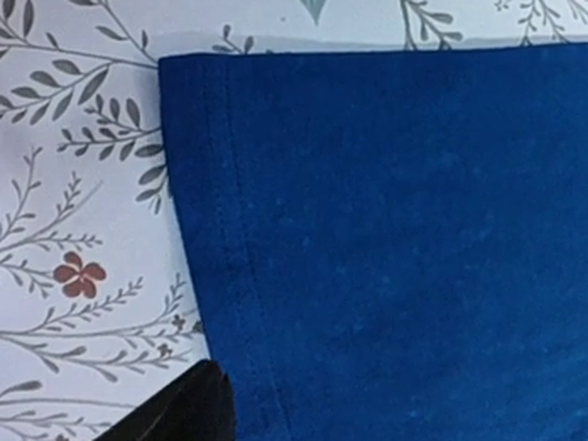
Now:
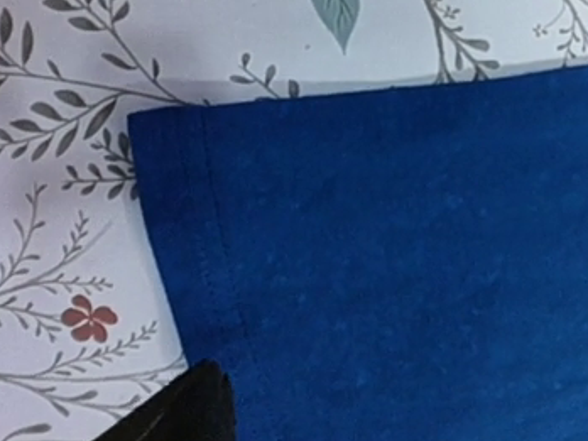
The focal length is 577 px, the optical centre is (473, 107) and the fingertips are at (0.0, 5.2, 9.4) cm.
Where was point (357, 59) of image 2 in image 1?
[328, 31]
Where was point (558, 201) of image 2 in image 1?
[546, 167]
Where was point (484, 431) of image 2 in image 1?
[473, 389]
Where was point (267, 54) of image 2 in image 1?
[246, 26]
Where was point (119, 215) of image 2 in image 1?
[109, 175]
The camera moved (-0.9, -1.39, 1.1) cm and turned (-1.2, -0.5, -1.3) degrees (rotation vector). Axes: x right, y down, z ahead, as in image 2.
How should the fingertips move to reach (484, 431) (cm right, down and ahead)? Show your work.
Match in image 1: (473, 389)
Lens distortion: too large to triangulate
Estimated depth: about 17.5 cm
Right of the camera: about 0.4 cm
Down from the camera: about 11.0 cm
Offset = (right, down, depth) - fingertips = (0.4, 11.0, 17.5) - (0.0, 5.2, 9.4) = (0.4, 5.8, 8.1) cm
Between the fingers? no
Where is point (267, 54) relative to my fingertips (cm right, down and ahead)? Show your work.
Match in image 1: (246, 26)
Lens distortion: too large to triangulate
Estimated depth: about 14.1 cm
Right of the camera: about -5.3 cm
Down from the camera: about -1.3 cm
Offset = (right, down, depth) - fingertips = (-5.3, -1.3, 14.1) - (0.0, 5.2, 9.4) = (-5.3, -6.5, 4.7) cm
Between the fingers? no
